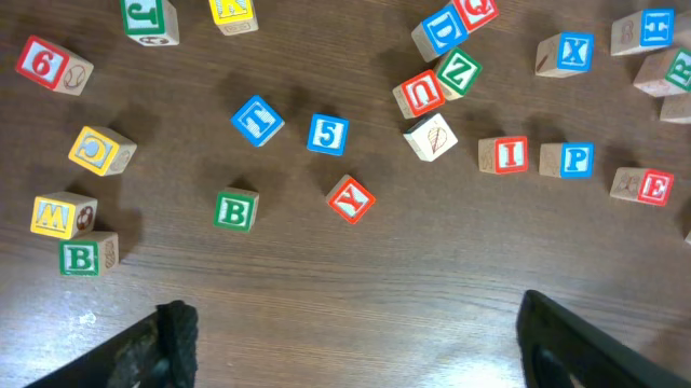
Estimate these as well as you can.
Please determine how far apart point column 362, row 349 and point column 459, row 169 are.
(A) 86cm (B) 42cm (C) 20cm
C
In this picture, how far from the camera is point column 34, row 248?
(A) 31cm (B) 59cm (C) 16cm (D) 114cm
A
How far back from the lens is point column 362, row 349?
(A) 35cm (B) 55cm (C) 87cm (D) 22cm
A
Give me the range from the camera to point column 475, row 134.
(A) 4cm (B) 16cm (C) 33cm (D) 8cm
C
